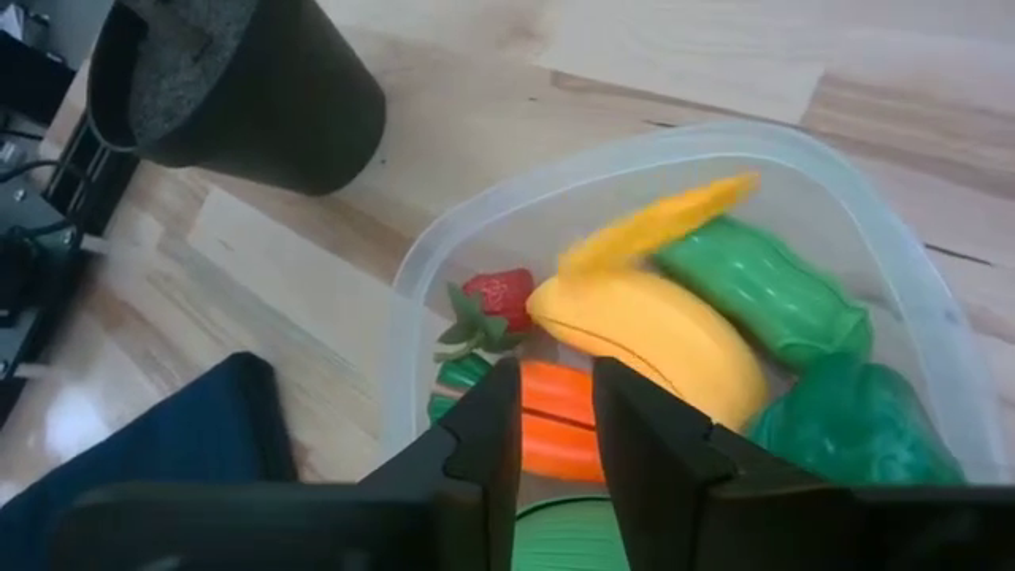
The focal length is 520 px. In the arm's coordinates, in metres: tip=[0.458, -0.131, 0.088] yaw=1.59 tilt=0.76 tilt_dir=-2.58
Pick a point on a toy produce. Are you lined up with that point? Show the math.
Toy produce: pixel (735, 264)
Spot straight below the gripper: (654, 402)
Gap right in the image ≈ 0.035 m
Gap up in the image ≈ 0.039 m
Image right, in the arm's axes = (cos(yaw), sin(yaw)) = (cos(1.59), sin(1.59)) = (-0.019, 1.000)
Image up, in the arm's axes = (-sin(yaw), cos(yaw)) = (-1.000, -0.019)
Move = gap right × image right + gap up × image up = 0.035 × (-0.019, 1.000) + 0.039 × (-1.000, -0.019) = (-0.040, 0.034) m
New position = tip + move = (0.458, -0.131) + (-0.040, 0.034) = (0.418, -0.097) m
Length of the move = √((-0.040)² + 0.034²) = 0.052 m
Lined up (within 0.02 m)? 0.052 ≥ 0.02, so no
